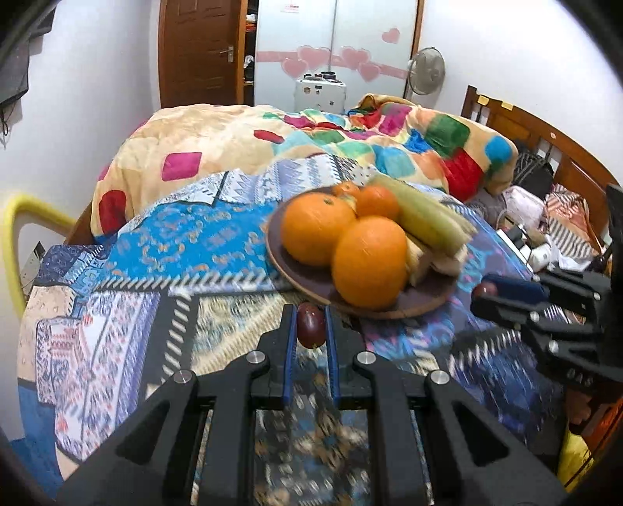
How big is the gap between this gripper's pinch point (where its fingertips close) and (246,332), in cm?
6.3

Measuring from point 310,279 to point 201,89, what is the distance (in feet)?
8.610

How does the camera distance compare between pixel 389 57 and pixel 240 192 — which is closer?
pixel 240 192

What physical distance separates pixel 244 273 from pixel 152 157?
0.479 metres

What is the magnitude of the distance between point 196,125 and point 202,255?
0.534 meters

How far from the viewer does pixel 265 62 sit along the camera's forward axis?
4.738 ft

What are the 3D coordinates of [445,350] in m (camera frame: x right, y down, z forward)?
(0.103, 0.077, 0.154)

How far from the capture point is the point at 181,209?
0.340 meters

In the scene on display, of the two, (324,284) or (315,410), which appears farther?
(324,284)

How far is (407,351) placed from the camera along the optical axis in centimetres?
15.5

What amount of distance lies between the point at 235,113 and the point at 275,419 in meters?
0.896

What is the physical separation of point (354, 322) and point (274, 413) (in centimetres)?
8.9

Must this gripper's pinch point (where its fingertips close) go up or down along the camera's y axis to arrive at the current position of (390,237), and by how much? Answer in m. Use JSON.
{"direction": "up", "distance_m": 0.044}

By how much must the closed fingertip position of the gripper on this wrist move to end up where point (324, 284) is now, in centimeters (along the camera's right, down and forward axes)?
(0.9, -0.8, 5.9)

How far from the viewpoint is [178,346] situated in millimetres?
146

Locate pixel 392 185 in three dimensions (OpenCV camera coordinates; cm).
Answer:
(7.2, -5.9, 20.1)

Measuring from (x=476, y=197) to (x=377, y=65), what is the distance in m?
1.754

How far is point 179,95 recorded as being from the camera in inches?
71.47

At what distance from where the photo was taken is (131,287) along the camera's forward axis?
179mm

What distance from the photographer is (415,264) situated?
17.6 cm

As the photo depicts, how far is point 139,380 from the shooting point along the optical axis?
4.64 inches

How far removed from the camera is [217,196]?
393 mm

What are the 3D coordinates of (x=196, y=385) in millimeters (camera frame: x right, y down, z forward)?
(-38, 44, 63)

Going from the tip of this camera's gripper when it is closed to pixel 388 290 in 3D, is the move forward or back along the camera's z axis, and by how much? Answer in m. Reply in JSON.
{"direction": "forward", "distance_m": 0.020}

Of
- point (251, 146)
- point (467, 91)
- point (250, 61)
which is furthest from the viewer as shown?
point (250, 61)

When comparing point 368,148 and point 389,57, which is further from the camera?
point 389,57

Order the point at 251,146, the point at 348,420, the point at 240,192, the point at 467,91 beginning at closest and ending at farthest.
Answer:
the point at 348,420 → the point at 240,192 → the point at 251,146 → the point at 467,91
